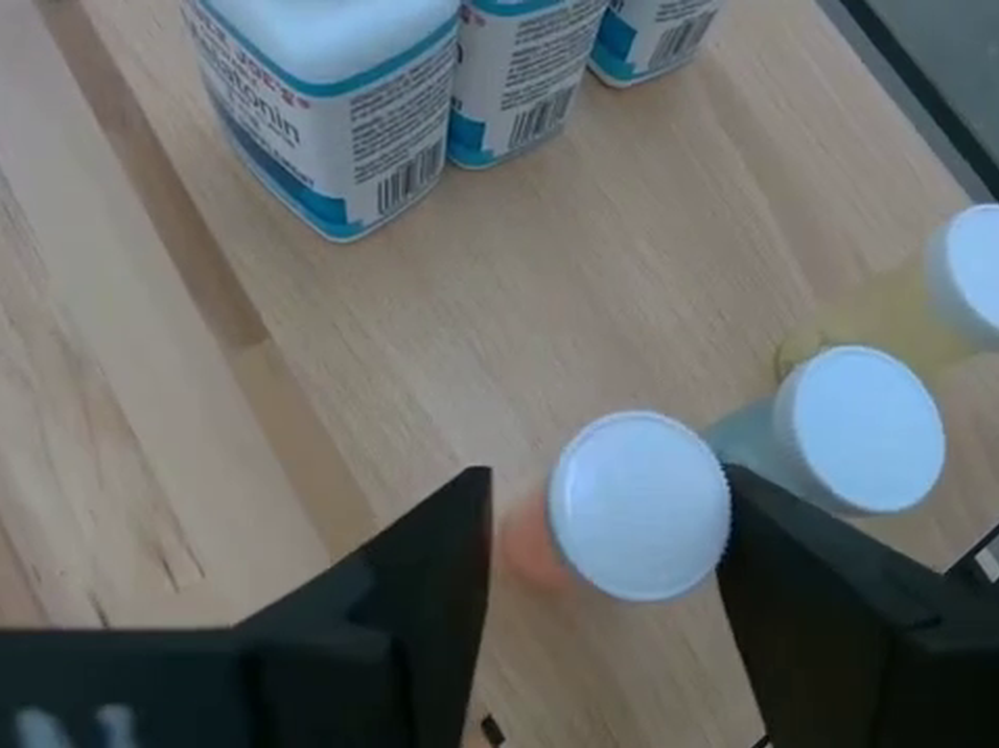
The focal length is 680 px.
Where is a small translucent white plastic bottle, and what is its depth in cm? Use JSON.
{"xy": [974, 299], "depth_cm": 11.9}
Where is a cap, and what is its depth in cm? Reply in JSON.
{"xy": [640, 494], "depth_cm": 9.2}
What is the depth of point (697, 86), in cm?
19.9
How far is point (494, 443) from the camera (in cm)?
15.6
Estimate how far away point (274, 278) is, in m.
0.16
